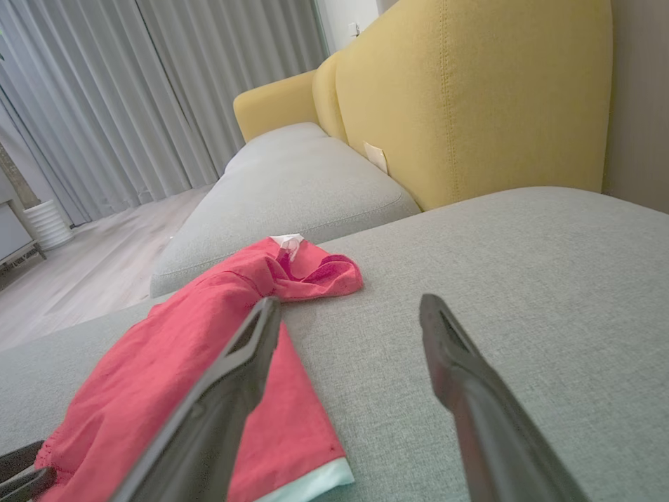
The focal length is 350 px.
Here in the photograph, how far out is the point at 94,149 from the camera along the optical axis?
345.2 centimetres

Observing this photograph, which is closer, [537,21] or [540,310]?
[540,310]

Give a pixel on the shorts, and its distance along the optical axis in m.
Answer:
(175, 378), 0.191 m

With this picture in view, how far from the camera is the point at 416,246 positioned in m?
0.368

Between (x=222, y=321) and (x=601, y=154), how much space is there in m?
0.680

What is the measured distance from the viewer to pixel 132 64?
3.263 m

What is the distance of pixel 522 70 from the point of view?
1.696 ft

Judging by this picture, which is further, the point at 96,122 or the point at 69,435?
the point at 96,122

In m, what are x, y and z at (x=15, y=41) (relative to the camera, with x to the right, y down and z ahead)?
(-2.757, -1.816, 3.050)

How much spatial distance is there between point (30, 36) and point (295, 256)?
164.79 inches

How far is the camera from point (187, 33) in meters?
3.248

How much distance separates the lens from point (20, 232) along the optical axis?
8.362 ft

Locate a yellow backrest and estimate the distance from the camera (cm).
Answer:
[457,90], 53.0 cm

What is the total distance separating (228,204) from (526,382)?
0.769 meters

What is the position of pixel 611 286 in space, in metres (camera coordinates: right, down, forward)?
(0.200, 0.025, 0.239)

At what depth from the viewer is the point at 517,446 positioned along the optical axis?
0.057 meters

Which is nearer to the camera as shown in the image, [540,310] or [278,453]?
[278,453]

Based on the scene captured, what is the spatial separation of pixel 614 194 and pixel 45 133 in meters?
4.337

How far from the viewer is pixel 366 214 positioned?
65.6 centimetres
